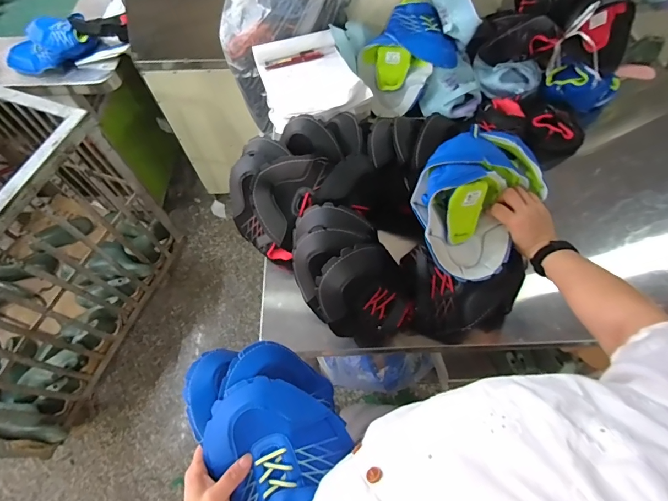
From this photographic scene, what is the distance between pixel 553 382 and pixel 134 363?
1.538m

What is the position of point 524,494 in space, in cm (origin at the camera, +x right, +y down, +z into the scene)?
(11.4, 14.6, 22.6)

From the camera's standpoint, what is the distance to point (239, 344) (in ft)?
4.832

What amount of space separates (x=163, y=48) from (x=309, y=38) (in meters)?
0.521

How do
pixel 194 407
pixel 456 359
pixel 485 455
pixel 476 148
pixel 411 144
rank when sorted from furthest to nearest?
pixel 456 359 → pixel 411 144 → pixel 476 148 → pixel 194 407 → pixel 485 455

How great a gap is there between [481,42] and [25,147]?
59.23 inches

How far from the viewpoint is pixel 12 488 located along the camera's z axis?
51.07 inches

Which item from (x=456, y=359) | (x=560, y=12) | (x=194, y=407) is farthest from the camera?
(x=456, y=359)

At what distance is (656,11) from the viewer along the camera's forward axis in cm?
103.8

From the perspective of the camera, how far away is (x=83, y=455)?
1327mm

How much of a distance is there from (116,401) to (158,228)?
680 millimetres

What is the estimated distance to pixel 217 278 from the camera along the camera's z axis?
159.5 centimetres

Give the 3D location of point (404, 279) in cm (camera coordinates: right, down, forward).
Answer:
(12.5, 5.2, 66.7)

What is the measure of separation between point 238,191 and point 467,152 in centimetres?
39.9

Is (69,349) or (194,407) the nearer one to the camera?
(194,407)

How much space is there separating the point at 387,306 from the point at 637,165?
0.723 meters

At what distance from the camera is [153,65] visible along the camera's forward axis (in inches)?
44.80

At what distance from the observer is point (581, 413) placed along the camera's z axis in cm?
24.3

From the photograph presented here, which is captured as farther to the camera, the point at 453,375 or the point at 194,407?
the point at 453,375

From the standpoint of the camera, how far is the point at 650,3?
102.5 cm

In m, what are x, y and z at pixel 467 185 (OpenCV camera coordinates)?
(0.198, -0.097, 0.558)

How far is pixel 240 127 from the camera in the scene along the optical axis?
1.292 m

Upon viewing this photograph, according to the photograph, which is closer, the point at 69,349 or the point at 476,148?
the point at 476,148
